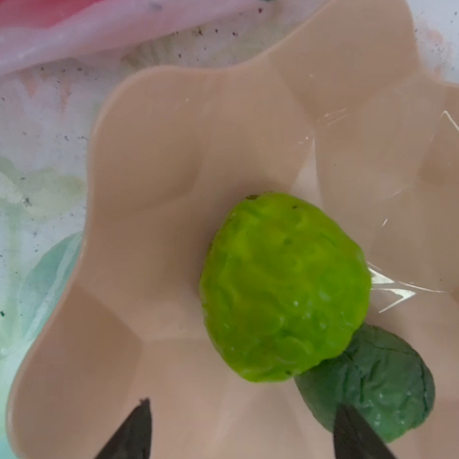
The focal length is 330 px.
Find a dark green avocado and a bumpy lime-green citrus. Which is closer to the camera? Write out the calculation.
Dark green avocado: at (383, 383), depth ≈ 14.9 cm
Bumpy lime-green citrus: at (283, 289), depth ≈ 12.3 cm
Compare the depths: 12.3 < 14.9
Closer: bumpy lime-green citrus
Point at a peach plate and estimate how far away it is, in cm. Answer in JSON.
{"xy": [190, 139], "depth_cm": 12.6}
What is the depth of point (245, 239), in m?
0.13
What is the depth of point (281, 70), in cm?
12.8
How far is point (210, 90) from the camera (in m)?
0.12
